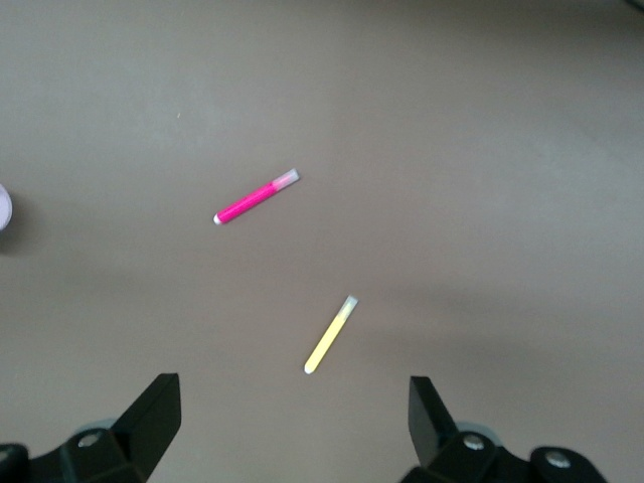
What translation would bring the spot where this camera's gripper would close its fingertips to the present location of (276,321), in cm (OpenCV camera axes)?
(-6.1, 5.6, 41.3)

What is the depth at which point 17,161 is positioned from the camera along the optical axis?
1.788 ft

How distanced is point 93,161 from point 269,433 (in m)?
0.479

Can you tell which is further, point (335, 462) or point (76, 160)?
point (335, 462)

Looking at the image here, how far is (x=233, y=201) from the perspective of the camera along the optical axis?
55.3cm

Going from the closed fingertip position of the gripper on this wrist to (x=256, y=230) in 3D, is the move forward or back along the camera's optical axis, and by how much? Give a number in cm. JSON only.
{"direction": "forward", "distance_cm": 39.5}

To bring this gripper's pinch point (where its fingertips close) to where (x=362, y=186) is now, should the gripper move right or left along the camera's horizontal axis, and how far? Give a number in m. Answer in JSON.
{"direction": "right", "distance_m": 0.065}

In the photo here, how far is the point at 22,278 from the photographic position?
567 mm

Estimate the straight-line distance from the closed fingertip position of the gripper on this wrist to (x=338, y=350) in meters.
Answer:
0.432

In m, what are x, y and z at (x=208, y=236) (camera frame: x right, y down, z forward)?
(-0.166, -0.009, 0.560)

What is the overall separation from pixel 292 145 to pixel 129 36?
0.864 ft

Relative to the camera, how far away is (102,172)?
54.7 centimetres

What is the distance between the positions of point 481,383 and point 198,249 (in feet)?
1.539

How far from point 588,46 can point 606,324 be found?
1.303ft

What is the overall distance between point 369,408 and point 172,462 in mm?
322

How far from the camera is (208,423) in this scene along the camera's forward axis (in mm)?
598

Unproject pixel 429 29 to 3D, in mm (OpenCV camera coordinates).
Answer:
(141, -288, 521)

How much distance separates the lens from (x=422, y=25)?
1.708ft

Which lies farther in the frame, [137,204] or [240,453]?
[240,453]

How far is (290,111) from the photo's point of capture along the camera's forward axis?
0.536 m

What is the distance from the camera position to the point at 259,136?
0.541 m

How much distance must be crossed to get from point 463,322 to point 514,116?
302 millimetres

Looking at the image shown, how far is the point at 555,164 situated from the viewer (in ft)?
1.789

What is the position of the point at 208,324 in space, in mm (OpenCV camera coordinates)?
(-172, 121, 577)
